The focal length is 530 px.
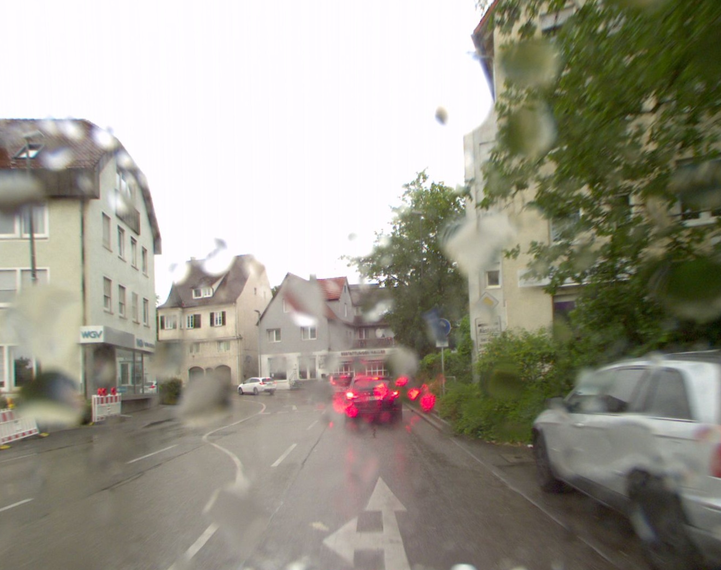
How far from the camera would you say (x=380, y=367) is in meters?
54.1

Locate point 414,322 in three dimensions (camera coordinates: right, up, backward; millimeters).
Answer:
(2467, -1783, -25072)

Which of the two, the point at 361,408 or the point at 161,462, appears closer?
the point at 161,462

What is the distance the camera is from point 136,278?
89.9ft

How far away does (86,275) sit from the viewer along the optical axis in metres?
21.2

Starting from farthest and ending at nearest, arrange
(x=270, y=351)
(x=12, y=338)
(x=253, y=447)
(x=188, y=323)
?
(x=188, y=323), (x=270, y=351), (x=12, y=338), (x=253, y=447)

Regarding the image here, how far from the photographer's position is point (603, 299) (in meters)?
9.03

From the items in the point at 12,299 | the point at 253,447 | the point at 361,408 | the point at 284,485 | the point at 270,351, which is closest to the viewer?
the point at 284,485

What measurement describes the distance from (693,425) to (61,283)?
22.8 m

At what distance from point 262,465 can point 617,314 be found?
6.49 meters

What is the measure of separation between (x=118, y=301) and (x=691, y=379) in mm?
24933

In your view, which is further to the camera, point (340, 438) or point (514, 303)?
point (514, 303)

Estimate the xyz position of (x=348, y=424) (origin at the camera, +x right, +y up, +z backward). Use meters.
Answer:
(-0.38, -4.06, -15.22)

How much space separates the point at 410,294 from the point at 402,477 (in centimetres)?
2585

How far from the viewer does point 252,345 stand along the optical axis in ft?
190

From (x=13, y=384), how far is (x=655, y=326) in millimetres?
22305

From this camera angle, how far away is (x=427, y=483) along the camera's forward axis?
709cm

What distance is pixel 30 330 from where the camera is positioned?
20.7 m

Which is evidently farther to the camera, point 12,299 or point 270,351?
point 270,351

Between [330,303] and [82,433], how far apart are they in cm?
4041

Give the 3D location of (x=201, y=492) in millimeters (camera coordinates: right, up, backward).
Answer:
(-2173, -2763, -6790)

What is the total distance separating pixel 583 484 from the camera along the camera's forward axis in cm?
521

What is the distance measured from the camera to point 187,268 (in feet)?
208
